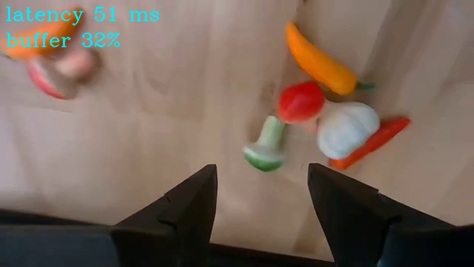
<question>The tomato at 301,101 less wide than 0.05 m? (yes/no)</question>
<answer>Yes.</answer>
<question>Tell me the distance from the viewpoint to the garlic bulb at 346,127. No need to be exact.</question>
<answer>0.13 m.</answer>
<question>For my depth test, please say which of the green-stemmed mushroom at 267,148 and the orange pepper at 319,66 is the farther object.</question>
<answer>The green-stemmed mushroom.</answer>
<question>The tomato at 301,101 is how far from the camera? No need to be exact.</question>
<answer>0.13 m.</answer>
